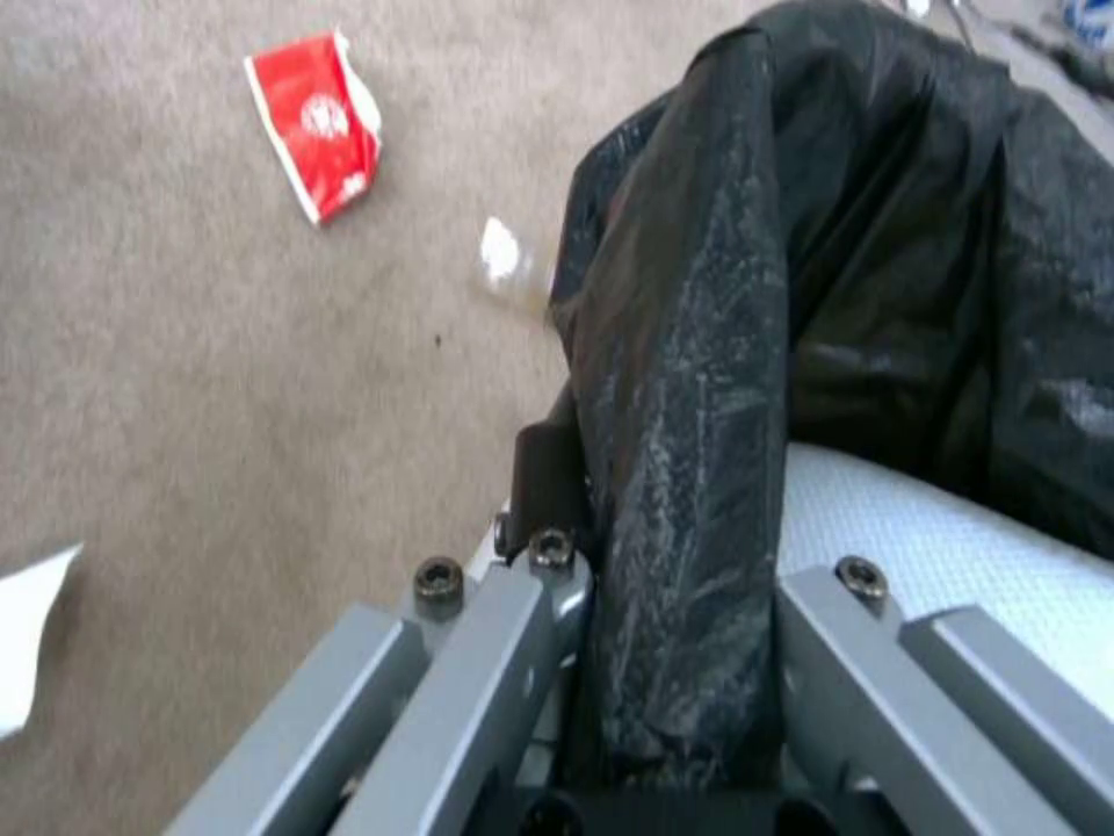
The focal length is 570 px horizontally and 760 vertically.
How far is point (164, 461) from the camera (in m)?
0.405
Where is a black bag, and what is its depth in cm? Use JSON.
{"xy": [841, 245], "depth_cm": 17.3}
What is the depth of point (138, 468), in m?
0.398
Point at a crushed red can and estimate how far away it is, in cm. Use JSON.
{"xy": [319, 112], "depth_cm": 54.1}
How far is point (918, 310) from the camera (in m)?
0.184
